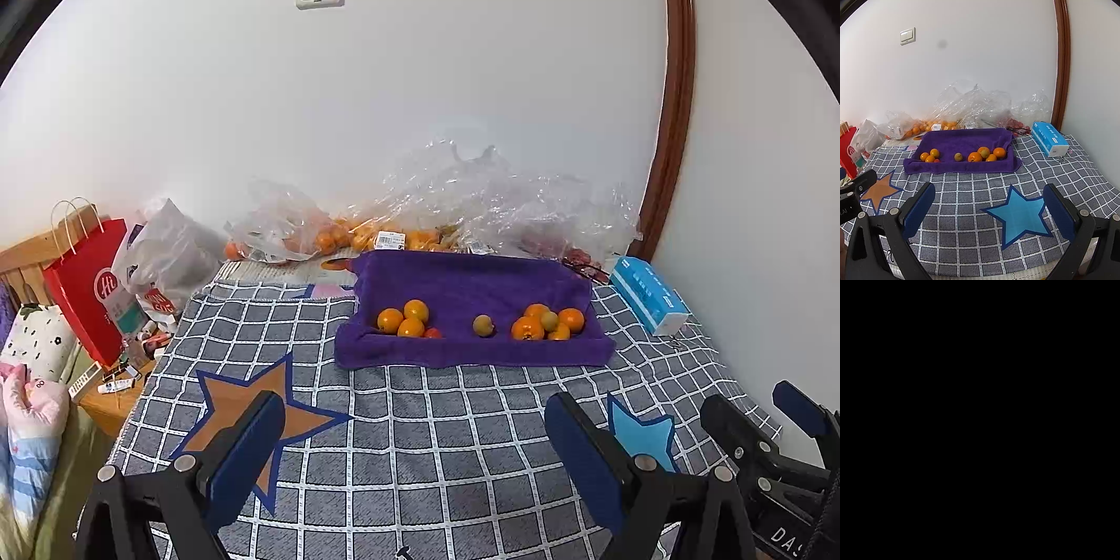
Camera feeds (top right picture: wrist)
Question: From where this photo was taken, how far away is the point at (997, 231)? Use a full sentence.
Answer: From the viewpoint of this photo, the point at (997, 231) is 23.1 centimetres away.

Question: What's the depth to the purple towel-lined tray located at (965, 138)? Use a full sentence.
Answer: The estimated depth of the purple towel-lined tray located at (965, 138) from the camera is 54.4 centimetres.

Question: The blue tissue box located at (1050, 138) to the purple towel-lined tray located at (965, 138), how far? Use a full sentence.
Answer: Going straight from the blue tissue box located at (1050, 138) to the purple towel-lined tray located at (965, 138) covers 33.0 centimetres.

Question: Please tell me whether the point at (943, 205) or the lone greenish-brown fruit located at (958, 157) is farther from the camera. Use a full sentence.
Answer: Between the point at (943, 205) and the lone greenish-brown fruit located at (958, 157), the more distant from the lens is the lone greenish-brown fruit located at (958, 157).

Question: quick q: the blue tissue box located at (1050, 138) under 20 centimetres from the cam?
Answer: No

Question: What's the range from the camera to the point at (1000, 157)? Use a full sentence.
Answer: Relative to the camera, the point at (1000, 157) sits at a depth of 41.5 centimetres.

